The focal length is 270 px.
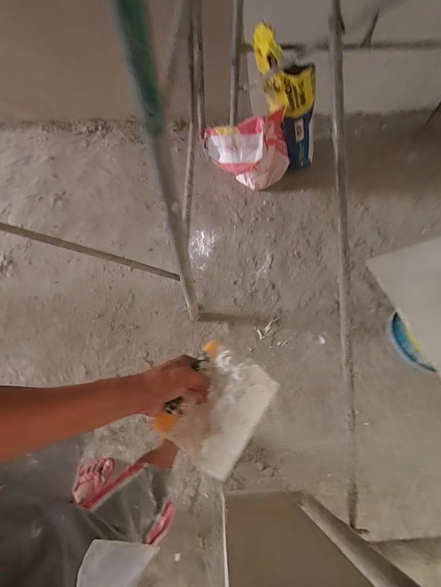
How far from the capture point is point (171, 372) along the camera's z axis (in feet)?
1.196

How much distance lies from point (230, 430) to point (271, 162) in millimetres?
1355

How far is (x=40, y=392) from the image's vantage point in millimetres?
325

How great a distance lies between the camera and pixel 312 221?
144.5 cm

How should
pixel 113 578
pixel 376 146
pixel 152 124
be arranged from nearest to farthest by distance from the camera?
pixel 113 578 < pixel 152 124 < pixel 376 146

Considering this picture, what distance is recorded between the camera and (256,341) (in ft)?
3.925

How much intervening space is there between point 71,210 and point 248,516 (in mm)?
1587

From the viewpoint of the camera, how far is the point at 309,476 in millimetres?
1018

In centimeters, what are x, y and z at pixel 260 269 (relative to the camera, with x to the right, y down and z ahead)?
(19.2, -11.7, 132.6)

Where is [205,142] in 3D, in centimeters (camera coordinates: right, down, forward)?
(-7.3, -71.7, 130.6)

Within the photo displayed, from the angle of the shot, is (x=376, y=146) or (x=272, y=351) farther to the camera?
(x=376, y=146)

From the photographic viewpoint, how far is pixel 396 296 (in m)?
0.934

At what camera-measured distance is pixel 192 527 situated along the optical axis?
0.918 meters

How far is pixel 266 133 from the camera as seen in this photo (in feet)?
4.211

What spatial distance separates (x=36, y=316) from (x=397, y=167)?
217.0 centimetres

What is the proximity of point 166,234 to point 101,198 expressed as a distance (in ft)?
1.606

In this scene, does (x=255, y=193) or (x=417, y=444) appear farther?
(x=255, y=193)

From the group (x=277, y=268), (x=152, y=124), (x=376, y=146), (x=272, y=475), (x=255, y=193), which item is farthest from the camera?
(x=376, y=146)

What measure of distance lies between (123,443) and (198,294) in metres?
0.655

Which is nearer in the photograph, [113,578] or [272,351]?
[113,578]

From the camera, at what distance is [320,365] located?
1135mm

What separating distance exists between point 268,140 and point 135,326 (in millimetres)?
1067

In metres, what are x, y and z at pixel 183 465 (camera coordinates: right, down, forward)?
(-0.130, 0.612, 0.978)
